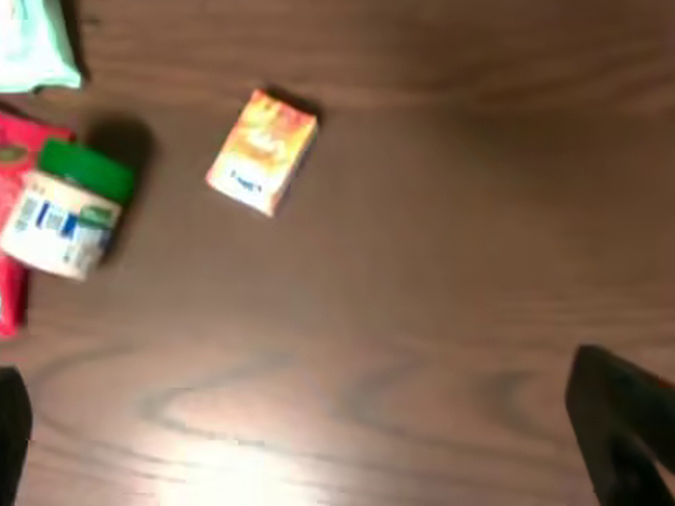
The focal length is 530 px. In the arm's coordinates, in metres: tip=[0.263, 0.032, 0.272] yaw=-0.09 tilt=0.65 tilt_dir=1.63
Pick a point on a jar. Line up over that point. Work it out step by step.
Jar: at (64, 211)
Spot straight below the gripper: (334, 345)
Offset right in the image ≈ -0.169 m
Offset up in the image ≈ 0.084 m
Image right, in the arm's axes = (cos(yaw), sin(yaw)) = (cos(-0.09), sin(-0.09)) = (0.996, -0.090)
Image up, in the arm's axes = (-sin(yaw), cos(yaw)) = (0.090, 0.996)
Move = offset right × image right + offset up × image up = -0.169 × (0.996, -0.090) + 0.084 × (0.090, 0.996) = (-0.161, 0.099) m
Goal = tip + move = (0.263, 0.032) + (-0.161, 0.099) = (0.102, 0.131) m
Distance to move = √((-0.161)² + 0.099²) = 0.189 m
Lined up to begin with (within 0.02 m)? 0.189 ≥ 0.02, so no
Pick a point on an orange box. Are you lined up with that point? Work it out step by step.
Orange box: at (263, 150)
Spot straight below the gripper: (334, 345)
Offset right in the image ≈ -0.046 m
Offset up in the image ≈ 0.131 m
Image right, in the arm's axes = (cos(yaw), sin(yaw)) = (cos(-0.09), sin(-0.09)) = (0.996, -0.090)
Image up, in the arm's axes = (-sin(yaw), cos(yaw)) = (0.090, 0.996)
Move = offset right × image right + offset up × image up = -0.046 × (0.996, -0.090) + 0.131 × (0.090, 0.996) = (-0.034, 0.135) m
Goal = tip + move = (0.263, 0.032) + (-0.034, 0.135) = (0.229, 0.167) m
Distance to move = √((-0.034)² + 0.135²) = 0.139 m
Lined up (within 0.02 m)? 0.139 ≥ 0.02, so no
